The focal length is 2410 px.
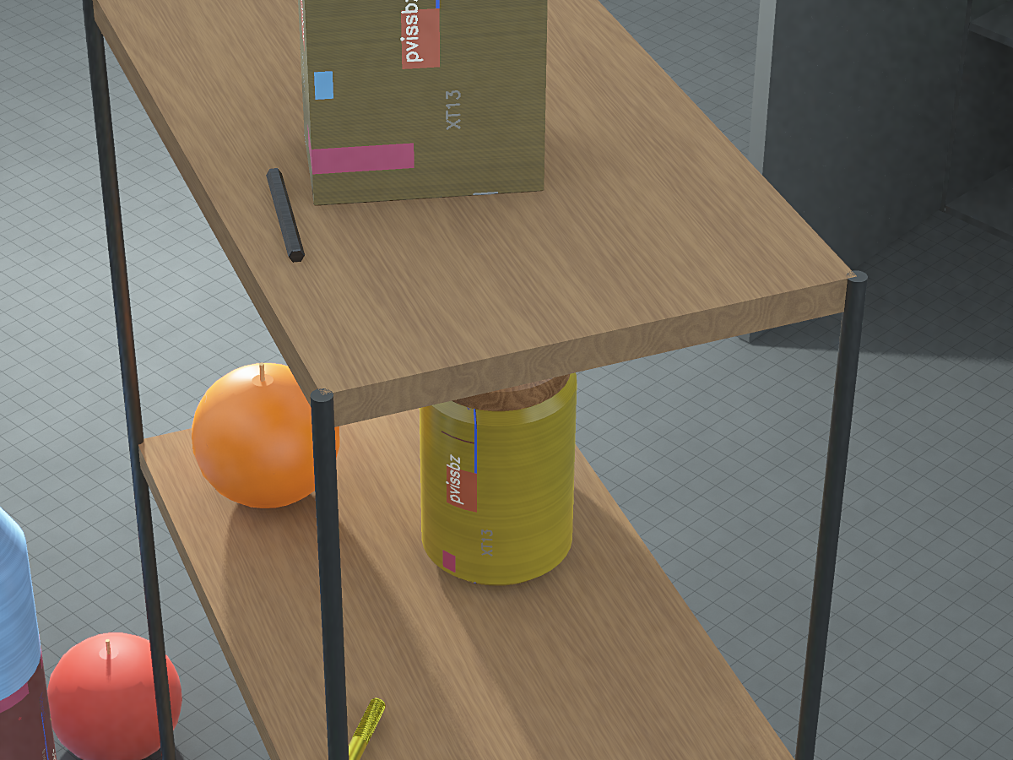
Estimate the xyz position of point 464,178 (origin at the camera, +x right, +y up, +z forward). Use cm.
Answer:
(-1.7, 8.3, 100.0)

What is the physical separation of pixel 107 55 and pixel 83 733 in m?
0.976

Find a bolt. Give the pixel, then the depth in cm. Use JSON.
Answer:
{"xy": [365, 729], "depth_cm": 112.5}

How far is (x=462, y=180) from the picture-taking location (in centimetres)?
100.0

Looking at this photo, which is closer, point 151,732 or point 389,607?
point 389,607

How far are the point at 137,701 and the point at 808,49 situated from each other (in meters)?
0.706

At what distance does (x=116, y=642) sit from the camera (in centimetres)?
150.4

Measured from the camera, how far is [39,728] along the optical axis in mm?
1386

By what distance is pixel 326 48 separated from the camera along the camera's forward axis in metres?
0.956

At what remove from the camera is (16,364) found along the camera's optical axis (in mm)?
1879

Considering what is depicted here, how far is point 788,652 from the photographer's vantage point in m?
1.614

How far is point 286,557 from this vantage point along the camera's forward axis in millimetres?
1240

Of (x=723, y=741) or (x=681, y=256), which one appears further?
(x=723, y=741)

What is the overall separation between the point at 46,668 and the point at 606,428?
0.466 metres

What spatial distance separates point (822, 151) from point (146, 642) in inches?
26.93

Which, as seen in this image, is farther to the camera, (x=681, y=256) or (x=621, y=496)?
(x=621, y=496)

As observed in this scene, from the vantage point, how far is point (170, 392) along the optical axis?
1.850m

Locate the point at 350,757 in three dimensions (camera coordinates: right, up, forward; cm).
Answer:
(-7.2, -17.4, 110.8)
